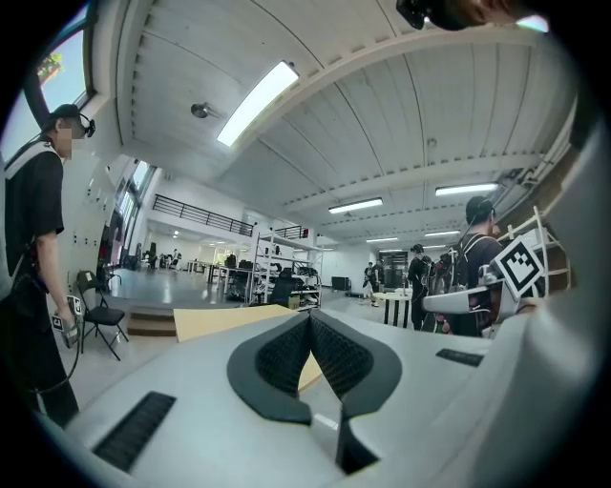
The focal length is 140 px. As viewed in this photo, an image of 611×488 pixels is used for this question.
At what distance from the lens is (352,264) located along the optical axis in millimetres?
5768

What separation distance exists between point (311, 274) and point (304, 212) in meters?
1.795

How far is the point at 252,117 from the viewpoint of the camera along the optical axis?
3.573 ft

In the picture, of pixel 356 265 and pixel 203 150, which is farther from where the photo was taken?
pixel 356 265

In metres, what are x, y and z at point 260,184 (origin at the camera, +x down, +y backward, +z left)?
(-1.223, -2.872, 0.984)

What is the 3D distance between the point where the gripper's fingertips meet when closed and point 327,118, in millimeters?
1981

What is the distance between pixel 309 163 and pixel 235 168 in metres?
1.381

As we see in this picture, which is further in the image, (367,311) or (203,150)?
(367,311)

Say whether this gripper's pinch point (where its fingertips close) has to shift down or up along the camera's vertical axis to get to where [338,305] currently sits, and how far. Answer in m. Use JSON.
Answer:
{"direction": "down", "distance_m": 2.062}

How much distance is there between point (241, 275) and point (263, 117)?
4719 mm

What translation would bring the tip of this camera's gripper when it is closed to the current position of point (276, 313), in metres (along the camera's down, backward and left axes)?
(0.582, -1.082, 0.275)

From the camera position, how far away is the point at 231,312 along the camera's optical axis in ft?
3.371

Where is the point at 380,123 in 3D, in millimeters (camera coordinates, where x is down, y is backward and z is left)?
(-1419, -1327, -882)

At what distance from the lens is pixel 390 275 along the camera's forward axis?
19.600 feet

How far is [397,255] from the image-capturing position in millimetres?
5880

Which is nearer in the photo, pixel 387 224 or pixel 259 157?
pixel 259 157

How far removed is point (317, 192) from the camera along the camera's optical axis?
306.8 centimetres

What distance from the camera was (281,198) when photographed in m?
3.476

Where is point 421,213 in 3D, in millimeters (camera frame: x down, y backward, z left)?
(-791, -3429, -3252)

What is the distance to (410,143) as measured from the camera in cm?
148.9

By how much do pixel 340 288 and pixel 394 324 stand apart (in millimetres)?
3616

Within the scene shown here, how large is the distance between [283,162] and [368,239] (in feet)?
14.614

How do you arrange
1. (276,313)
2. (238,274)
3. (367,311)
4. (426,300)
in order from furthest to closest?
1. (238,274)
2. (367,311)
3. (276,313)
4. (426,300)

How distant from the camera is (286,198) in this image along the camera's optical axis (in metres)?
3.453

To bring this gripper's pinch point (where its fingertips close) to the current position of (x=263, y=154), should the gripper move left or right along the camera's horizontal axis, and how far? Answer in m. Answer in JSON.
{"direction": "left", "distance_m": 0.696}

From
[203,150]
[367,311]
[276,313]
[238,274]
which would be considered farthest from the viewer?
[238,274]

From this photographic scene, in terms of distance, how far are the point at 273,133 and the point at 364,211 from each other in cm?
298.4
